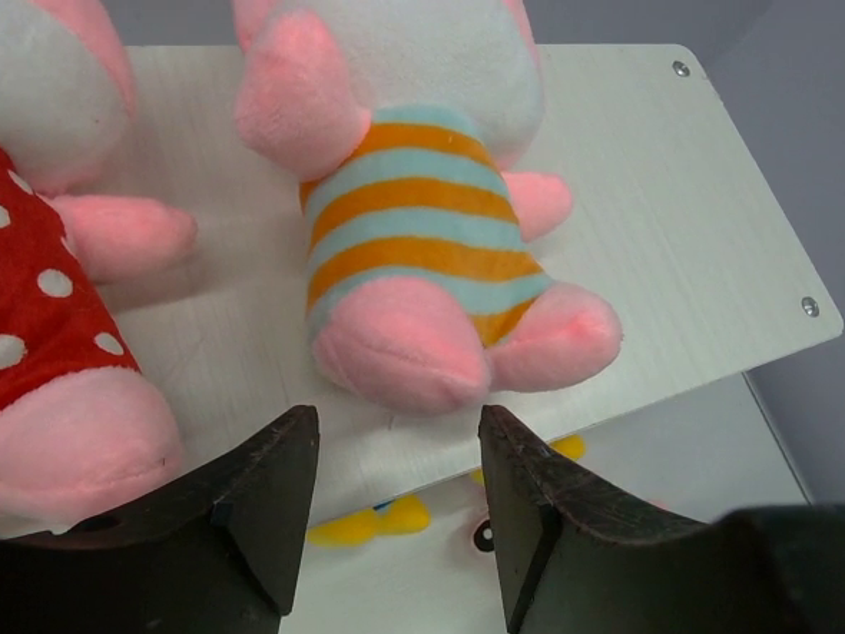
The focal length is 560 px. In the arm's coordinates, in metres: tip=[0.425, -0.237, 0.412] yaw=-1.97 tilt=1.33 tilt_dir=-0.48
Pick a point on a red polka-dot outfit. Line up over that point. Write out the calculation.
Red polka-dot outfit: pixel (36, 325)
Going straight down, the gripper lands at: (398, 412)
Offset right in the picture ≈ -0.085 m
Offset up in the picture ≈ 0.009 m
Picture right, in the arm's axes = (cos(yaw), sin(yaw)) = (cos(-1.97), sin(-1.97)) = (-0.389, -0.921)
Picture up, in the arm's axes = (-sin(yaw), cos(yaw)) = (0.921, -0.389)
Move = offset right × picture right + offset up × picture up = -0.085 × (-0.389, -0.921) + 0.009 × (0.921, -0.389) = (0.041, 0.075) m
Goal = tip + move = (0.425, -0.237) + (0.041, 0.075) = (0.466, -0.162) m
Distance to move = √(0.041² + 0.075²) = 0.085 m
Already lined up (within 0.02 m)? 0.085 ≥ 0.02, so no
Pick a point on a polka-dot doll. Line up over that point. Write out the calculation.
Polka-dot doll: pixel (68, 435)
Going straight down, the gripper lands at: (398, 412)
Offset right in the picture ≈ -0.072 m
Offset up in the picture ≈ -0.016 m
Picture right, in the arm's axes = (cos(yaw), sin(yaw)) = (cos(-1.97), sin(-1.97)) = (-0.389, -0.921)
Picture up, in the arm's axes = (-sin(yaw), cos(yaw)) = (0.921, -0.389)
Move = offset right × picture right + offset up × picture up = -0.072 × (-0.389, -0.921) + (-0.016) × (0.921, -0.389) = (0.013, 0.073) m
Goal = tip + move = (0.425, -0.237) + (0.013, 0.073) = (0.438, -0.164) m
Distance to move = √(0.013² + 0.073²) = 0.074 m
Already lined up (within 0.02 m)? 0.074 ≥ 0.02, so no
